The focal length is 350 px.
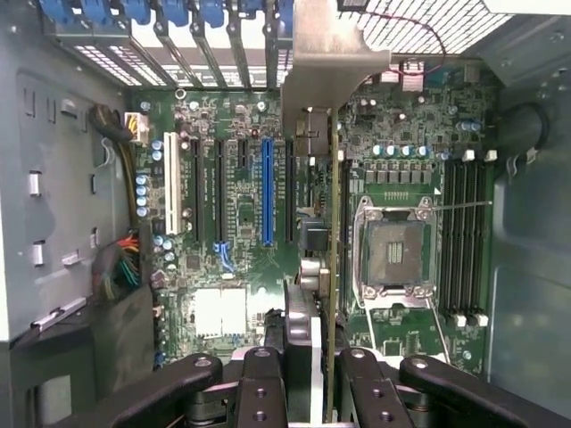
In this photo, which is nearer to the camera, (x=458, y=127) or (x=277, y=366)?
(x=277, y=366)

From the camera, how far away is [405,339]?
0.326 meters

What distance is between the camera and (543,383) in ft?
0.851

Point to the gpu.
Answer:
(332,267)

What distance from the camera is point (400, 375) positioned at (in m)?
0.099

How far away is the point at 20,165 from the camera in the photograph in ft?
0.577

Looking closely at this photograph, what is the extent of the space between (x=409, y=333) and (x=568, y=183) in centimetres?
17.7

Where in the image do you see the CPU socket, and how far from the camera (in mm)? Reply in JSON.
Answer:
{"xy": [396, 250], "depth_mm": 318}

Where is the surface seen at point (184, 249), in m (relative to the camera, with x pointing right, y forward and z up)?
(-0.089, 0.311, -0.028)

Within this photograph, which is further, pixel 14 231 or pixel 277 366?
pixel 14 231

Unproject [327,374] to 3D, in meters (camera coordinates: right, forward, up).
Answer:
(0.014, 0.114, -0.051)

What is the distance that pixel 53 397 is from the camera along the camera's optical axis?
18.7cm

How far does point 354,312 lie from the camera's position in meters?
0.320

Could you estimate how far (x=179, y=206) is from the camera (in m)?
0.304

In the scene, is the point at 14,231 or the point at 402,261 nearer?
the point at 14,231

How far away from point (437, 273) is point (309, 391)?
25.0 cm

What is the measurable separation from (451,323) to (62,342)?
0.964 ft

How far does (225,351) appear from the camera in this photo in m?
0.320

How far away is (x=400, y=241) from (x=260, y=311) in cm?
14.2
